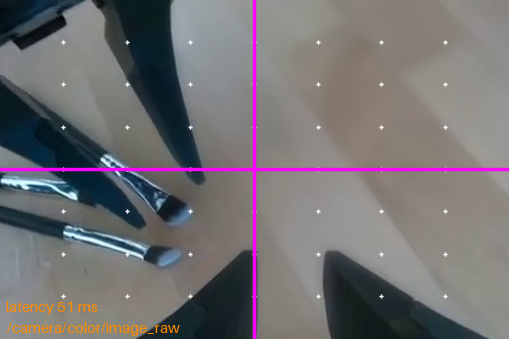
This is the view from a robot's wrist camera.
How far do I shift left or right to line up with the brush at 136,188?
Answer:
Around 6.8 cm left.
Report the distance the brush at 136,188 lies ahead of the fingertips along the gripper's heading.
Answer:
I'd say 7.9 cm.
